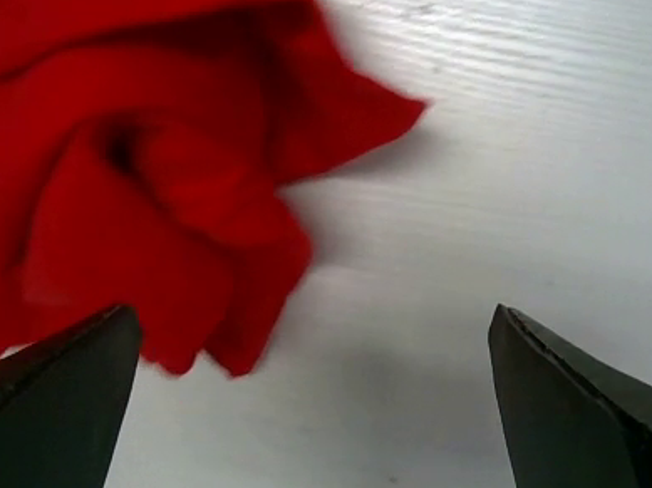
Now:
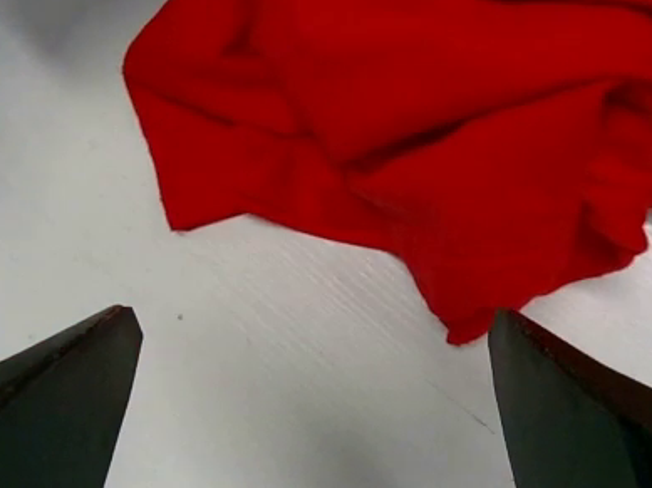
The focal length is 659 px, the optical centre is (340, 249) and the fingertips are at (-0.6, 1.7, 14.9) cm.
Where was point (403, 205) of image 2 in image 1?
[60, 298]
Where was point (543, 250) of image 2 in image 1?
[190, 285]
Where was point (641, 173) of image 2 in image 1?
[214, 178]
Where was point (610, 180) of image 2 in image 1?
[189, 199]
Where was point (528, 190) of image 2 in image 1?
[125, 244]
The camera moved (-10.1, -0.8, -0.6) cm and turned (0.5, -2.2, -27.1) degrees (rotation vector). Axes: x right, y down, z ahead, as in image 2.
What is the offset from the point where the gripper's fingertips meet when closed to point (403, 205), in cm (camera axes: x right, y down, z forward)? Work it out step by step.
Match in image 1: (60, 298)
Lens distortion: small
Corrected for the turn = (60, 298) rotated by (-0.5, 2.2, 27.1) degrees = (96, 178)
Parallax in x = 96 - 403 = -307 px
Pixels from centre = 96 - 340 = -244 px
Depth = (focal length * move right - pixels from centre * move ahead) / parallax = (659 * (-10.1) - (-244) * (-0.6)) / (-307) = (-6655.9 - 146.4) / (-307) = -6802.3 / (-307) = 22.2 cm
Right of the camera = (x - centre x) * depth / focal length = (403 - 340) * 22.2 / 659 = 2.1 cm
Down from the camera = (y - centre y) * depth / focal length = (205 - 249) * 22.2 / 659 = -1.5 cm
Offset = (right, down, depth) - fingertips = (2.1, -1.5, 22.2) - (-0.6, 1.7, 14.9) = (2.7, -3.2, 7.3) cm
Between the fingers? no
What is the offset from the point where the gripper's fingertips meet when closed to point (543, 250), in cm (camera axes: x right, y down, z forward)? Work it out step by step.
Match in image 1: (190, 285)
Lens distortion: small
Corrected for the turn = (190, 285) rotated by (-0.5, 2.2, 27.1) degrees = (214, 224)
Parallax in x = 214 - 543 = -329 px
Pixels from centre = 214 - 340 = -126 px
Depth = (focal length * move right - pixels from centre * move ahead) / parallax = (659 * (-10.1) - (-126) * (-0.6)) / (-329) = (-6655.9 - 75.6) / (-329) = -6731.5 / (-329) = 20.5 cm
Right of the camera = (x - centre x) * depth / focal length = (543 - 340) * 20.5 / 659 = 6.3 cm
Down from the camera = (y - centre y) * depth / focal length = (250 - 249) * 20.5 / 659 = 0.0 cm
Offset = (right, down, depth) - fingertips = (6.3, 0.0, 20.5) - (-0.6, 1.7, 14.9) = (6.9, -1.7, 5.6) cm
Between the fingers? no
